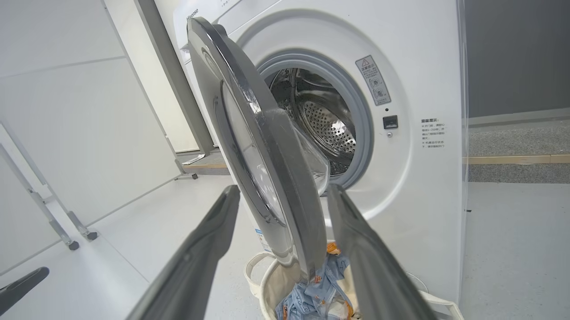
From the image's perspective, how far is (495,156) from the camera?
811mm

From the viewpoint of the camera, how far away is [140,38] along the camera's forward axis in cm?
196.4

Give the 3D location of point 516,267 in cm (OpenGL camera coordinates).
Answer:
(61.7, -28.3, -54.0)

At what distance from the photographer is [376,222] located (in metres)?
0.47

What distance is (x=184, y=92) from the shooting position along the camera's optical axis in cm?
221.3

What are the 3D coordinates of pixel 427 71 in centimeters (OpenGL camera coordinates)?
(20.3, 12.5, -30.0)

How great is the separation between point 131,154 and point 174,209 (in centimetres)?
78.8

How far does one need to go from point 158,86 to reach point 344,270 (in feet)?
7.95

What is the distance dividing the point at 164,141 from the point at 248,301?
6.374 ft

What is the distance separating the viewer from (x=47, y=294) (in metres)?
1.11

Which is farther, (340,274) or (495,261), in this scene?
(495,261)

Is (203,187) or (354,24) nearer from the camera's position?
(354,24)

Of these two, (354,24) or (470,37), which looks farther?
(470,37)

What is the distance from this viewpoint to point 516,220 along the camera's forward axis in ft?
2.17

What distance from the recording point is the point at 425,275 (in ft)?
1.49

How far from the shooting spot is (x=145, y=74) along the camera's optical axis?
216.4 cm

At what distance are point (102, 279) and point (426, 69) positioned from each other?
1.56m

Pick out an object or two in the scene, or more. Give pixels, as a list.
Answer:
- perforated steel drum [325,120]
- grey rubber ring [365,142]
